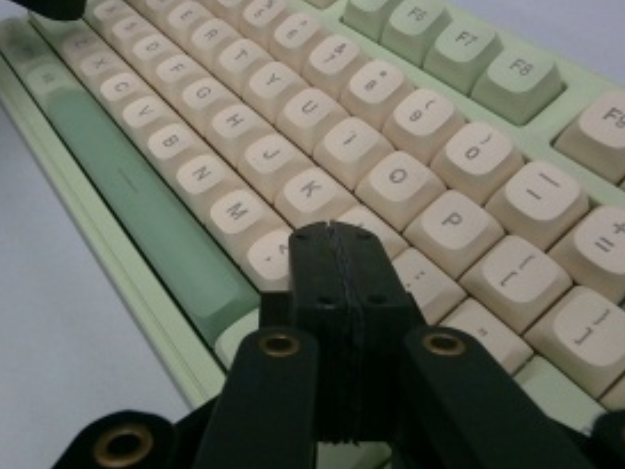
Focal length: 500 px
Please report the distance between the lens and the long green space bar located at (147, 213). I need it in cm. 14.3
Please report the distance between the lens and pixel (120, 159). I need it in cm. 15.6
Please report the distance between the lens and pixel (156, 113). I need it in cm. 16.3
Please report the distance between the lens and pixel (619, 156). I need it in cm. 12.2
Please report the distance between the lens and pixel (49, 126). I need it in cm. 17.7
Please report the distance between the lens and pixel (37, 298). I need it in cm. 16.6
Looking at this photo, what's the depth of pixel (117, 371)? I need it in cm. 14.8
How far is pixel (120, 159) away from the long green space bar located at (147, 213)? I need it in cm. 2.6
